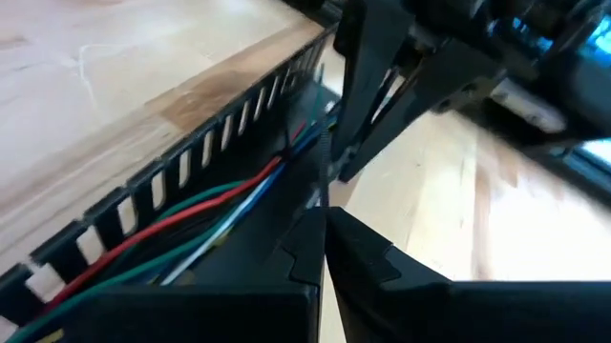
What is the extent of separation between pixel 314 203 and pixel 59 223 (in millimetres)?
121

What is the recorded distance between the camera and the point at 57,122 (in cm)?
15.1

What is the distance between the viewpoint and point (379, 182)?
219 mm

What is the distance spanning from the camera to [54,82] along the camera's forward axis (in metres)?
0.165

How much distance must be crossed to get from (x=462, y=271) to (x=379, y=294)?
0.169 metres

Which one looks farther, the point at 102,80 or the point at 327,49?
the point at 327,49

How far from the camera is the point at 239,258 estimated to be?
147mm

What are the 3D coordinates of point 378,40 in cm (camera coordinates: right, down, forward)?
(3.1, -5.6, 13.0)

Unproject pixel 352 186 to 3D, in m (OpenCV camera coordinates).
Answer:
(0.032, 0.009, 0.207)

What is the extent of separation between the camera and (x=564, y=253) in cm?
25.4

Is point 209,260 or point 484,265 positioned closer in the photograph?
point 209,260

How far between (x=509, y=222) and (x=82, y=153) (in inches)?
11.71

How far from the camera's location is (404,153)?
25.2 cm

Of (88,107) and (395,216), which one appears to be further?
(395,216)

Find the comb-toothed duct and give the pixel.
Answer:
(143, 194)

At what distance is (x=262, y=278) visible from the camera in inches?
2.37

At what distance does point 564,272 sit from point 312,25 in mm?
325

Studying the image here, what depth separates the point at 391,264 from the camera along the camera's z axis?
6.6 cm
